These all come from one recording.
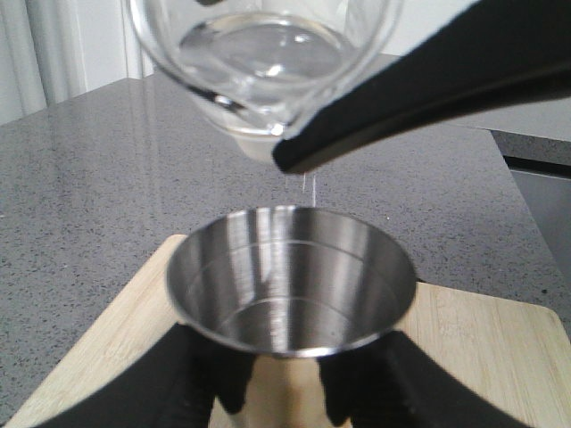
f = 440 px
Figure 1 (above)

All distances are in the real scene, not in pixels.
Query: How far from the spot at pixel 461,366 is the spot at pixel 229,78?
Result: 22.7 cm.
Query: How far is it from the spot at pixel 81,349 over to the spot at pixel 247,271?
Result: 17.4 cm.
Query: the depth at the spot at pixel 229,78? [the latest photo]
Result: 8.8 cm.
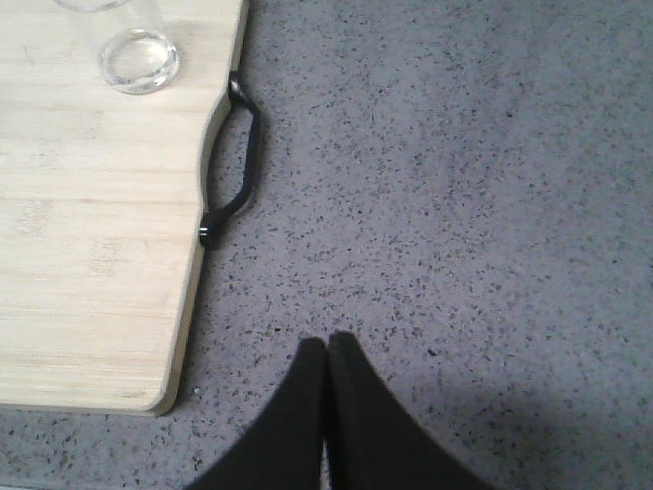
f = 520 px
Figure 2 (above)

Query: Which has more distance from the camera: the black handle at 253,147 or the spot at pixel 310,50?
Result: The spot at pixel 310,50.
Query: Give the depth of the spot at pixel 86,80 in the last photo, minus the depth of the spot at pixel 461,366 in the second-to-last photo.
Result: 5.4 cm.
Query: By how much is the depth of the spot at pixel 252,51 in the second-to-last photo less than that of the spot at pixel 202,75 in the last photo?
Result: 20.1 cm.
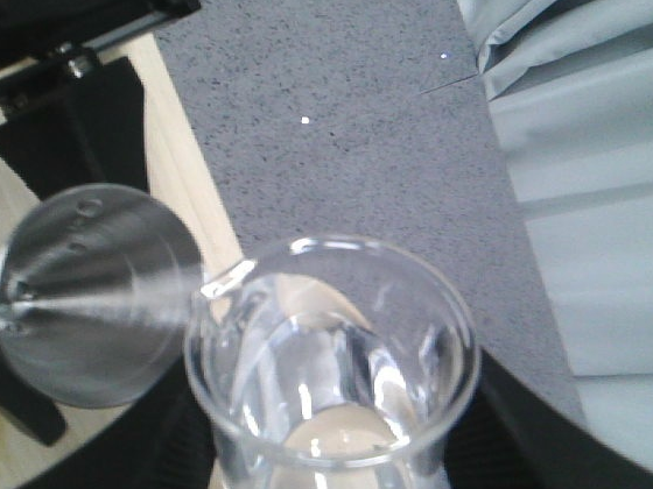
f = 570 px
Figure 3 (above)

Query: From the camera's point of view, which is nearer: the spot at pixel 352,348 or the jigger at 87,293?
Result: The spot at pixel 352,348.
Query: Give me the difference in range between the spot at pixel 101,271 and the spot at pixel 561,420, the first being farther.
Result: 5.4 cm.
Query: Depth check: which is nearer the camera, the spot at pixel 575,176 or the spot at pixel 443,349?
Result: The spot at pixel 443,349.
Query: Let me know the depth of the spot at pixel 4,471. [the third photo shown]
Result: 22.6 cm.
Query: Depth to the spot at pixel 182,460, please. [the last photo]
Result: 8.7 cm.
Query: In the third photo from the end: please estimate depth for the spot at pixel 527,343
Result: 26.7 cm.
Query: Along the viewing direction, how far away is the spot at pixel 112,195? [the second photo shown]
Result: 26.5 cm.
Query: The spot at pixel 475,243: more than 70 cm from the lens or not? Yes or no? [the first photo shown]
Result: No.
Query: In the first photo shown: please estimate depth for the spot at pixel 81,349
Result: 23.7 cm.
